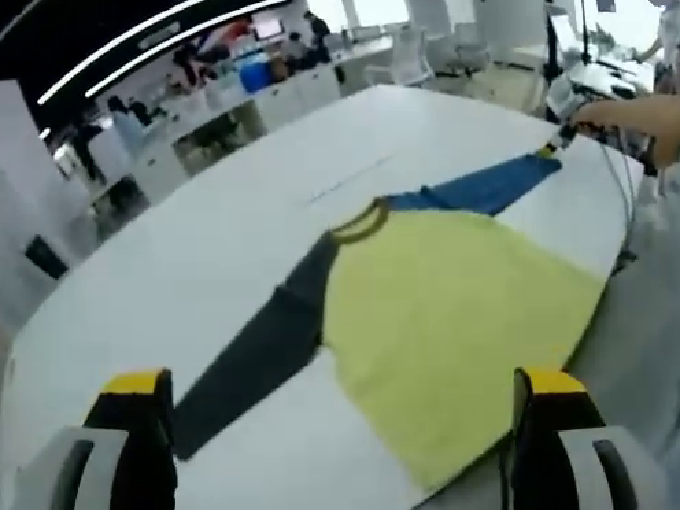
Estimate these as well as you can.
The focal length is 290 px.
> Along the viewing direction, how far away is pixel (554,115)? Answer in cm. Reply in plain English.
The distance from the camera to pixel (554,115) is 77.2 cm.
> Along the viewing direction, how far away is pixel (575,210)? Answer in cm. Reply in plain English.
The distance from the camera to pixel (575,210) is 41.2 cm.
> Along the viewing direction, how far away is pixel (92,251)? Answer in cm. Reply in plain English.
The distance from the camera to pixel (92,251) is 195.2 cm.
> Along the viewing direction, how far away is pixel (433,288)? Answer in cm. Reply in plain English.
The distance from the camera to pixel (433,288) is 40.0 cm.
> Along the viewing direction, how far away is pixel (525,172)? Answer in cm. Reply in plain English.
The distance from the camera to pixel (525,172) is 52.2 cm.
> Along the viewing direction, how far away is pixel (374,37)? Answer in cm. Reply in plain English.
The distance from the camera to pixel (374,37) is 365.3 cm.
